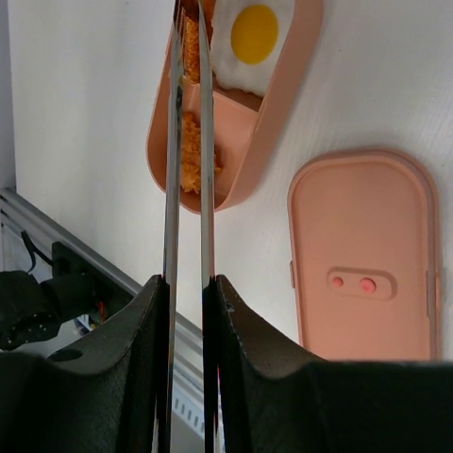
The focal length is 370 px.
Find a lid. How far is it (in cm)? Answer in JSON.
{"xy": [362, 205], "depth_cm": 25.1}
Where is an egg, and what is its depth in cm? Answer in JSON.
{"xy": [249, 27], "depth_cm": 26.8}
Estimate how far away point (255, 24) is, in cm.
26.4
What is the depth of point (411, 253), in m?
0.236
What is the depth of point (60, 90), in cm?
47.8
